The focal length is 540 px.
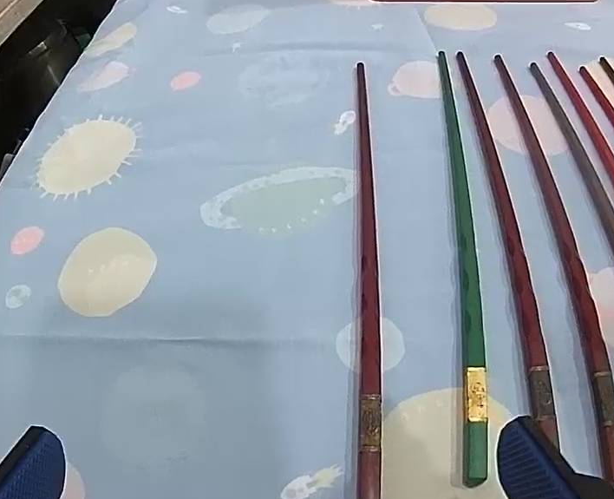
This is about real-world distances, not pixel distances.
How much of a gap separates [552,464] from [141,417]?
0.144 metres

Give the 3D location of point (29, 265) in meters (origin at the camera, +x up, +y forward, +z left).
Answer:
(-0.007, 0.236, 0.135)

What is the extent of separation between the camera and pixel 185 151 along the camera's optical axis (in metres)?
0.271

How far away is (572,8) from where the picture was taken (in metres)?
0.327

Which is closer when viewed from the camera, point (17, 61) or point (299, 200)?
point (299, 200)

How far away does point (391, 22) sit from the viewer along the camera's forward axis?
1.092ft

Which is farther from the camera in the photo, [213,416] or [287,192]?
[287,192]

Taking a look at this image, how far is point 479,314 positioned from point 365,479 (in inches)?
2.88

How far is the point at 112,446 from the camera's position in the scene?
17.5cm

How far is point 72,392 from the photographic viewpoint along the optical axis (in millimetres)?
190

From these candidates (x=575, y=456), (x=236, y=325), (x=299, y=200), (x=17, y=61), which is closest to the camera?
(x=575, y=456)

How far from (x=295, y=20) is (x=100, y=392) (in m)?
0.279

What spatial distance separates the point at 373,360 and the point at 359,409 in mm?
19

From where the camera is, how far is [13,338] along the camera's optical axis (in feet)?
0.689

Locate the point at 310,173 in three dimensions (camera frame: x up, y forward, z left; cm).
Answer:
(3.6, 24.9, -0.2)

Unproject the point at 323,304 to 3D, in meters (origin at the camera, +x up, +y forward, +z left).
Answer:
(-0.021, 0.203, -0.007)

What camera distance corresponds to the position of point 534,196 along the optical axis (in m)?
0.223

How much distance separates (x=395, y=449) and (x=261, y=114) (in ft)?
0.620

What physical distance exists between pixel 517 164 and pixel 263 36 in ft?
0.637

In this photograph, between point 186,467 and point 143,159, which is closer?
point 186,467

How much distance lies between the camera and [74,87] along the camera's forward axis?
0.340 m

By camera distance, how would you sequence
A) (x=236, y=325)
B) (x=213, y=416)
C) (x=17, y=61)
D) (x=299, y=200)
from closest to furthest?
(x=213, y=416) → (x=236, y=325) → (x=299, y=200) → (x=17, y=61)

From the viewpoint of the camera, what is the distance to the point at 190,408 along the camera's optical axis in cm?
18.2
